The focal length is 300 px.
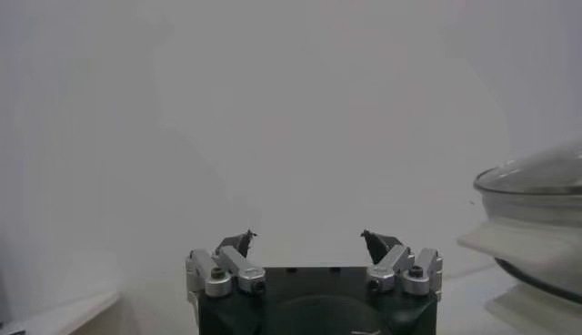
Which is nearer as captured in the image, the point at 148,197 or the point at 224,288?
the point at 224,288

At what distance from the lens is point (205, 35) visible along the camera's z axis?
0.564m

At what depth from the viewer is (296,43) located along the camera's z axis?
557mm

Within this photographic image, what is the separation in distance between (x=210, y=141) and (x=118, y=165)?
7.58 inches

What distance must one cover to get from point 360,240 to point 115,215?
0.492 meters

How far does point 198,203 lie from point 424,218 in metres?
0.437

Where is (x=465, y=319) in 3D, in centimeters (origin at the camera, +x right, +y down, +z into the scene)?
(25.7, 22.4, 44.0)

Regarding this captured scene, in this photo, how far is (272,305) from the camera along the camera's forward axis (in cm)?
13.7

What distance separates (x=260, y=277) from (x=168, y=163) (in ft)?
1.633

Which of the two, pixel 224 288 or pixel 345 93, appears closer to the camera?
pixel 224 288

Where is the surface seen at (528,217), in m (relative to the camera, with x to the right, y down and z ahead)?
(0.176, 0.036, 0.221)

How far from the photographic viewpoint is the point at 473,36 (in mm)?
537

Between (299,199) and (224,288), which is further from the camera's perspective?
(299,199)

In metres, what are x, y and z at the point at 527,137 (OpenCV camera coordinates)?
(0.430, -0.056, 0.541)

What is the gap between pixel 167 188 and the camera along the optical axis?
1.940 feet

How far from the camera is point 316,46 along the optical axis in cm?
55.5

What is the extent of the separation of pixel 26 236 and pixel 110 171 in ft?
0.734

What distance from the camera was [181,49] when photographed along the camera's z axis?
1.864 ft

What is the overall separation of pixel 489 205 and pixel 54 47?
756 millimetres

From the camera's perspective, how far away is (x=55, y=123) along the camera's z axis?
58.3 cm

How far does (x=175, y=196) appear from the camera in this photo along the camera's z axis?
592 millimetres
